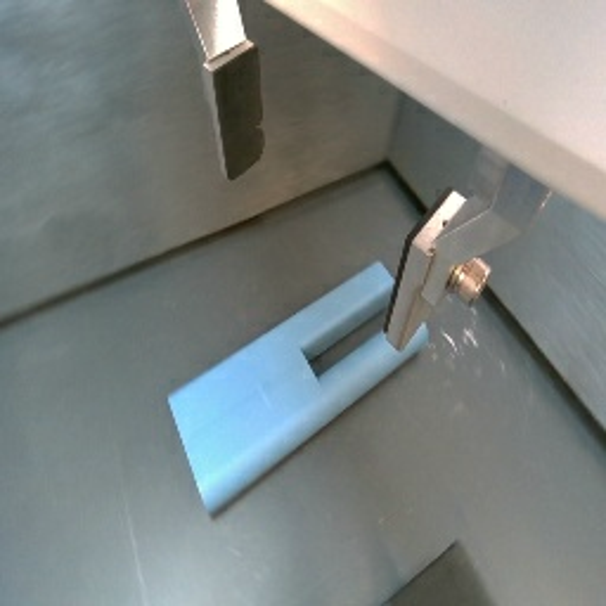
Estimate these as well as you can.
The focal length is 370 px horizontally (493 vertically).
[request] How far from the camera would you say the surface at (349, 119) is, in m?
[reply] 0.304 m
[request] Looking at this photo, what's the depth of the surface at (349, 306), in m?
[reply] 0.234 m
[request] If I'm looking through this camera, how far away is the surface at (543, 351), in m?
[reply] 0.234 m
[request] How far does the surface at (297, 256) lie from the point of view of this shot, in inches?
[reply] 10.9 in
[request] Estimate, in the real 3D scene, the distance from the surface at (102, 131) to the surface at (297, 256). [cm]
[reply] 14.6 cm
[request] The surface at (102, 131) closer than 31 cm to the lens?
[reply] yes
